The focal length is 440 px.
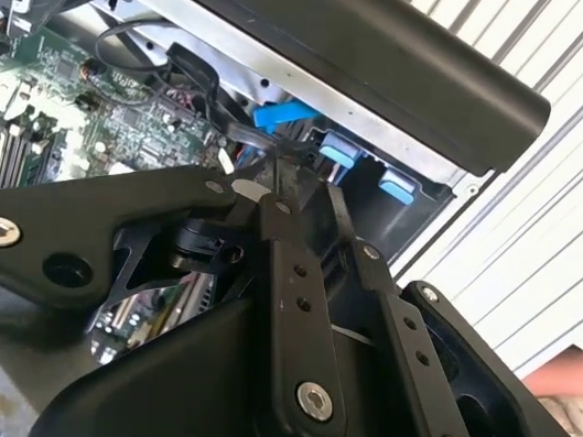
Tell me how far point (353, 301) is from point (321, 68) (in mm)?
95

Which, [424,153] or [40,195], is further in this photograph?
[424,153]

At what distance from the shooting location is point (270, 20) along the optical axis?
156 mm

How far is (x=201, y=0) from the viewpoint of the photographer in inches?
6.12

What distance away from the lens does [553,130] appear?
0.32 meters

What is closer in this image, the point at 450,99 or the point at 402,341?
the point at 402,341

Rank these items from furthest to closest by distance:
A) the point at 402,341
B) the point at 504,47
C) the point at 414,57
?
the point at 504,47 → the point at 414,57 → the point at 402,341

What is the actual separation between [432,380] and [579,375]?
0.64 m

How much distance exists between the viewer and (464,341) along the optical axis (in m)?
0.10

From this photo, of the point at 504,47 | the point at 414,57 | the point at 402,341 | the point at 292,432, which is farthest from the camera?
the point at 504,47

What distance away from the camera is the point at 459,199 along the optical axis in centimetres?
18.7

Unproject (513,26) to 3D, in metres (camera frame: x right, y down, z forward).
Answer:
(0.150, -0.130, 0.290)

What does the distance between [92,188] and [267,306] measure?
0.04 meters

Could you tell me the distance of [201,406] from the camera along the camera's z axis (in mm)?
65

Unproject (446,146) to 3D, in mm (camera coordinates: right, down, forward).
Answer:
(62, -29, 175)

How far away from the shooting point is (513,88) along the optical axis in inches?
6.55

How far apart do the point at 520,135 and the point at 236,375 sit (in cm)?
15.0

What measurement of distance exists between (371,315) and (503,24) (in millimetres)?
276

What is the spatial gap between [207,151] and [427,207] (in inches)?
7.85

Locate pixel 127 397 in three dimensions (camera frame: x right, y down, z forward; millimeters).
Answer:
(-23, 25, 61)

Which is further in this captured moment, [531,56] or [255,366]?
[531,56]

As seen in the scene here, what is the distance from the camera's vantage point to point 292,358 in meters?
0.07

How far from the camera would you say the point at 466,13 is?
11.40 inches
